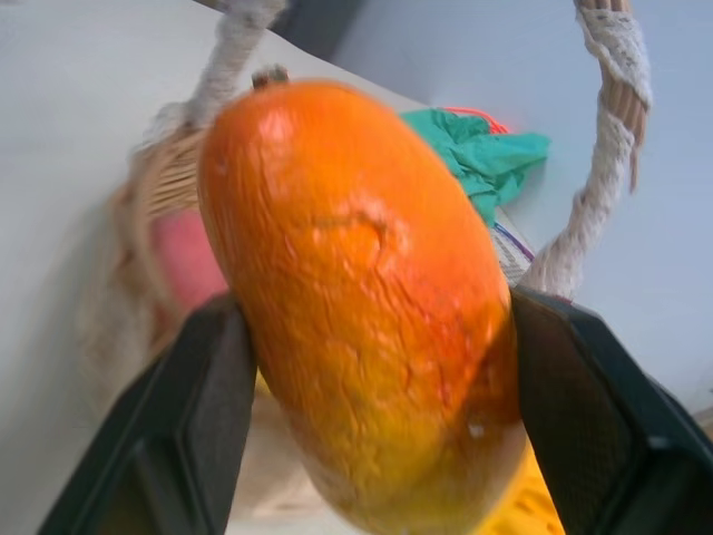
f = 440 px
The distance from the mango near column 357, row 302 to point column 221, row 52 is 16 cm.
As far as I can tell, point column 42, row 265 is 25 cm from the camera.
The vector from point column 289, row 221 to point column 337, row 344 has a length of 2 cm.
